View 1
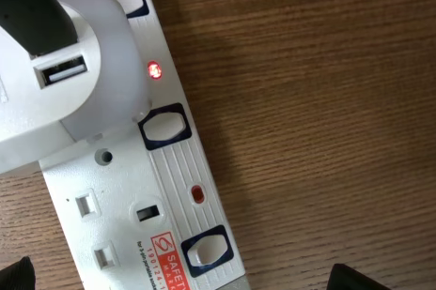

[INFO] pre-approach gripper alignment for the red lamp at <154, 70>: 0.011 m left, then 0.056 m up
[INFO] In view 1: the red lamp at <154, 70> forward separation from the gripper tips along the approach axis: 0.051 m
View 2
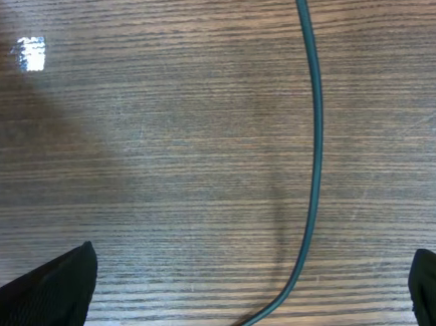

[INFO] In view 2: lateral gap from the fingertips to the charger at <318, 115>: 0.032 m right
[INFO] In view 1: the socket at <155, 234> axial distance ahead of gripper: 0.027 m
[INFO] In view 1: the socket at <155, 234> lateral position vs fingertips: 0.010 m left
